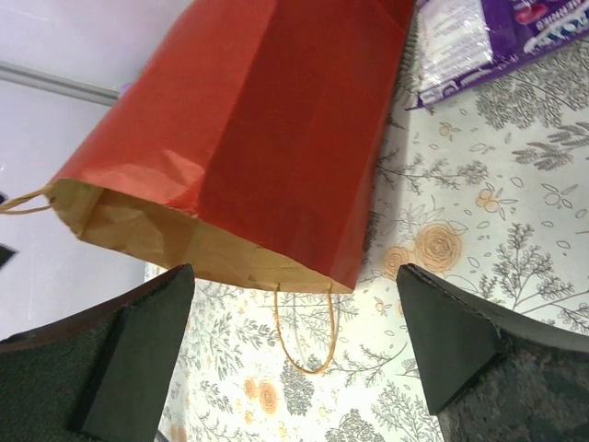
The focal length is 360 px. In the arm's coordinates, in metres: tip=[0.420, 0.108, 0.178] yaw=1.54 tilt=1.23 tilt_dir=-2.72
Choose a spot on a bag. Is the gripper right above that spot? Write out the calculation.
Bag: pixel (277, 121)
Going straight down, the gripper lands at: (481, 272)
Error right in the image: about -0.057 m
Error up in the image: about 0.094 m
Image right, in the arm's axes = (cos(yaw), sin(yaw)) = (cos(1.54), sin(1.54)) = (0.031, 1.000)
Image up, in the arm's axes = (-sin(yaw), cos(yaw)) = (-1.000, 0.031)
Move = error right * image right + error up * image up = -0.057 * (0.031, 1.000) + 0.094 * (-1.000, 0.031) = (-0.096, -0.054) m
Goal = tip + move = (0.420, 0.108) + (-0.096, -0.054) = (0.324, 0.054) m
Distance to move = sqrt((-0.096)^2 + (-0.054)^2) = 0.110 m
Lined up (within 0.02 m)? 0.110 >= 0.02, so no
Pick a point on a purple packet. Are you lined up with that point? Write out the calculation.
Purple packet: pixel (479, 38)
Going straight down, the gripper lands at: (481, 272)
Error right in the image: about 0.023 m
Error up in the image: about 0.158 m
Image right, in the arm's axes = (cos(yaw), sin(yaw)) = (cos(1.54), sin(1.54)) = (0.031, 1.000)
Image up, in the arm's axes = (-sin(yaw), cos(yaw)) = (-1.000, 0.031)
Move = error right * image right + error up * image up = 0.023 * (0.031, 1.000) + 0.158 * (-1.000, 0.031) = (-0.157, 0.028) m
Goal = tip + move = (0.420, 0.108) + (-0.157, 0.028) = (0.263, 0.136) m
Distance to move = sqrt((-0.157)^2 + 0.028^2) = 0.159 m
Lined up (within 0.02 m)? 0.159 >= 0.02, so no
